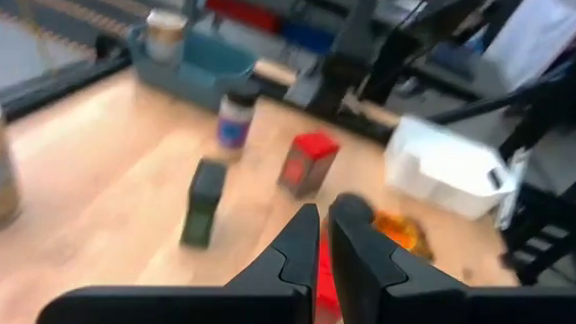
Operator: How far off is point (126, 86) from whoever took this picture?
Robot: In this image, the depth of point (126, 86) is roughly 55.2 centimetres.
Operator: How far off is point (106, 91) from whoever took this picture?
Robot: In this image, the depth of point (106, 91) is roughly 52.3 centimetres.
Operator: How far off is point (360, 31) from whoever took this picture?
Robot: In this image, the depth of point (360, 31) is roughly 58.1 centimetres.
